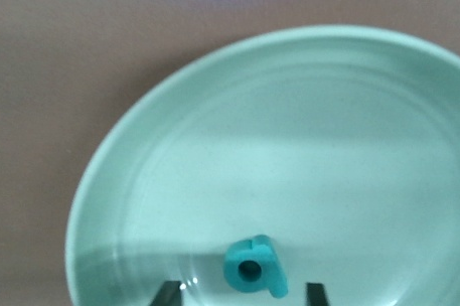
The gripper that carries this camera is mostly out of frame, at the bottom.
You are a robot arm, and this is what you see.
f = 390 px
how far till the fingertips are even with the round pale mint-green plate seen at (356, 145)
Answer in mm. About 7mm.
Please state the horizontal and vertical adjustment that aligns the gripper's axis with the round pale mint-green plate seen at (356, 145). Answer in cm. Right: 4.7cm / up: 6.7cm.
